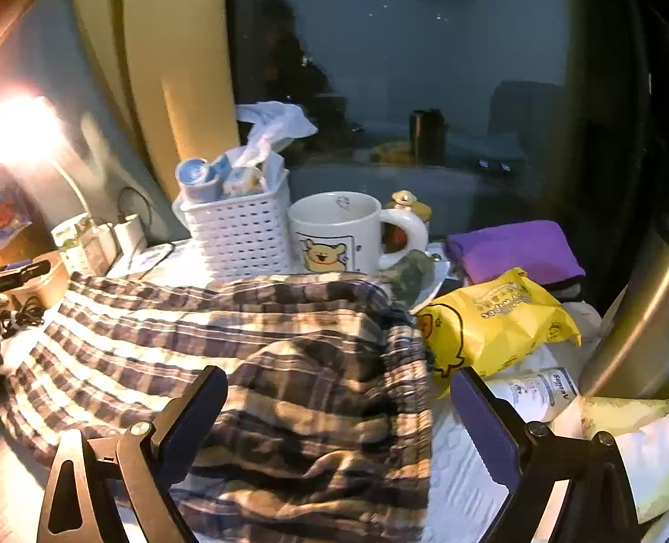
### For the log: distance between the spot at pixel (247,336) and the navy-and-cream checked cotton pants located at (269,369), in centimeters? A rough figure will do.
Roughly 6 cm.

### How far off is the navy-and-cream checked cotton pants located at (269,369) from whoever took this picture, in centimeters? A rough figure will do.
Roughly 14 cm.

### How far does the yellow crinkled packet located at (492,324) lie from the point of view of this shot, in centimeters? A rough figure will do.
Roughly 16 cm.

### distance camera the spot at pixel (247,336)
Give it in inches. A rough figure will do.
Roughly 8 in.

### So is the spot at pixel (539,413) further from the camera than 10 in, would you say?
No.

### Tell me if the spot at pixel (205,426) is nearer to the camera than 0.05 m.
No.

